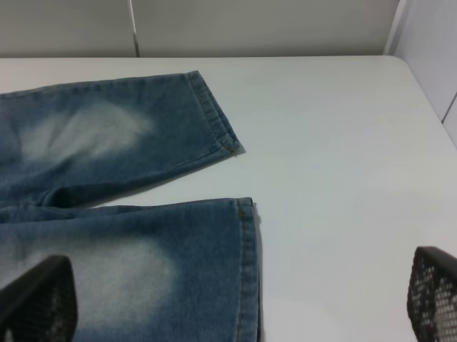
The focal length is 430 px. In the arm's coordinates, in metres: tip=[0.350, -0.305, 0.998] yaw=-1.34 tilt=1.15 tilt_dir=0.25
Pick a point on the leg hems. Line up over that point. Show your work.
Leg hems: at (246, 236)
Spot straight below the gripper: below the image
Error right in the image ≈ 0.013 m
Error up in the image ≈ 0.202 m
Image right, in the arm's axes = (cos(yaw), sin(yaw)) = (cos(-1.34), sin(-1.34)) = (0.229, -0.973)
Image up, in the arm's axes = (-sin(yaw), cos(yaw)) = (0.973, 0.229)
Move = error right × image right + error up × image up = 0.013 × (0.229, -0.973) + 0.202 × (0.973, 0.229) = (0.200, 0.034) m
Target = tip + move = (0.350, -0.305) + (0.200, 0.034) = (0.550, -0.271) m
Distance to move = √(0.200² + 0.034²) = 0.203 m
Already lined up (within 0.02 m)? 0.203 ≥ 0.02, so no
